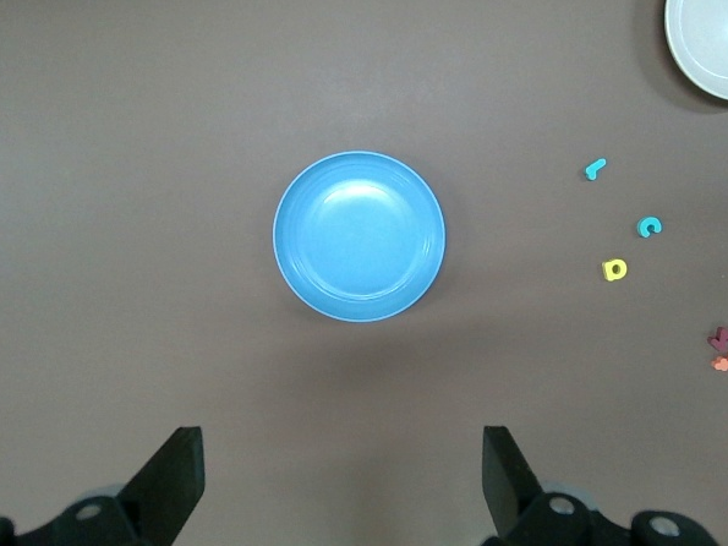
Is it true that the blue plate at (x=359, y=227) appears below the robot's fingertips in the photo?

no

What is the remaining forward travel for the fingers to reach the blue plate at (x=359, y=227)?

40.1 cm

